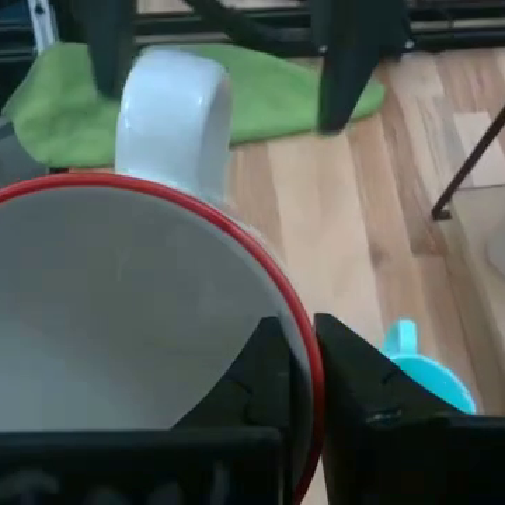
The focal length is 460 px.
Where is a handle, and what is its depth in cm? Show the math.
Location: (174, 126)
Edge pixels: (168, 184), (183, 52)
Size in the image = sqrt((183 - 168)**2 + (184 - 52)**2) = 133 px
Physical size ~ 2.8 cm
Distance from the camera = focal length * physical size / size in the image = 460 * 2.8 / 133 = 9.7 cm
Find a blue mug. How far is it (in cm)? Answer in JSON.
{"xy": [450, 386], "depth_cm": 32.8}
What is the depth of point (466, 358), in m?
0.419
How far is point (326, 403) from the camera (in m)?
0.078
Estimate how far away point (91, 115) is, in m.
0.524
